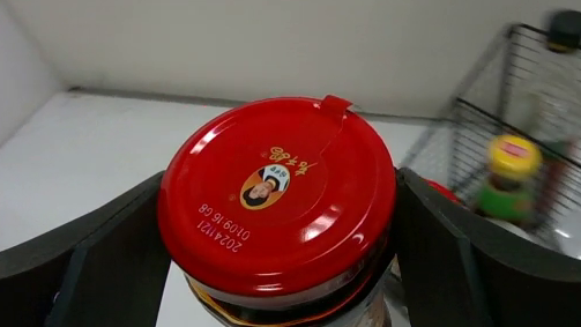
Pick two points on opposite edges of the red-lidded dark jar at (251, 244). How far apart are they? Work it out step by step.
Real size: about 5.5 cm
Endpoints: (165, 244), (389, 244)
Size in pixels = 389 - 165 = 224 px
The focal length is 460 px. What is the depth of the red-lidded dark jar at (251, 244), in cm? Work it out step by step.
Depth = focal length * real size / size in pixels = 460 * 5.5 / 224 = 11.3 cm
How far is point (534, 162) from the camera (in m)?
0.325
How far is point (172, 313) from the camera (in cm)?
53.1
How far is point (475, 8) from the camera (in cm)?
55.6
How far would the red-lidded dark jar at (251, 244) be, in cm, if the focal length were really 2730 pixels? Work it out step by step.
Depth = focal length * real size / size in pixels = 2730 * 5.5 / 224 = 67.0 cm
